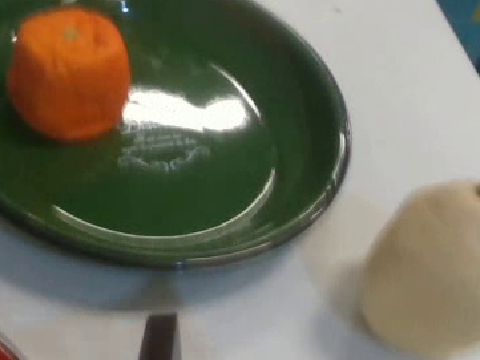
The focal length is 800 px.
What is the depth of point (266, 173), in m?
0.45
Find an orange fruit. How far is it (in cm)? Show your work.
Position in the image: (69, 69)
Edges: (69, 8), (69, 140)
Apparent size = 140 - 8 = 132 px
True size: about 7.0 cm
Distance = focal length * true size / apparent size = 800 * 7.0 / 132 = 42.4 cm
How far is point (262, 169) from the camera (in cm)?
45.0
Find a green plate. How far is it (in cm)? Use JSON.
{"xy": [226, 153], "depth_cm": 45.3}
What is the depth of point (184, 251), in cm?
37.2
